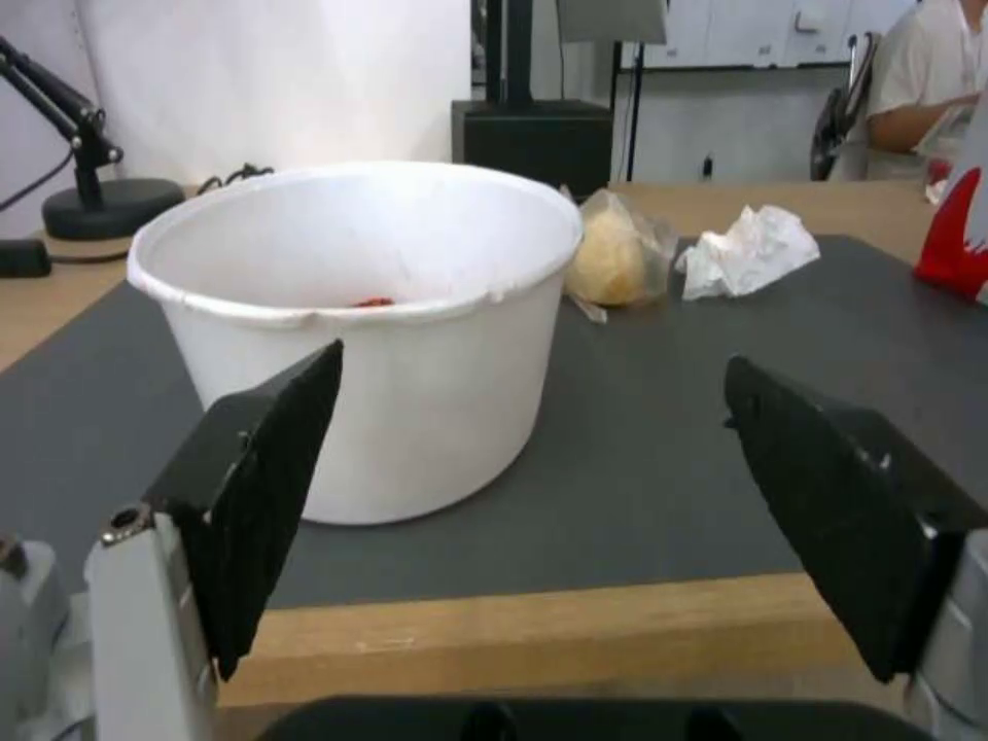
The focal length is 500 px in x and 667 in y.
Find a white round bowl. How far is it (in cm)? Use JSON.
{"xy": [371, 329], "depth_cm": 18.2}
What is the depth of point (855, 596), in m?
0.086
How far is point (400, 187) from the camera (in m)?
0.367
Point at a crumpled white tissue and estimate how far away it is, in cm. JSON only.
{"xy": [749, 250], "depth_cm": 41.6}
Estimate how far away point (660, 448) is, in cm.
28.1
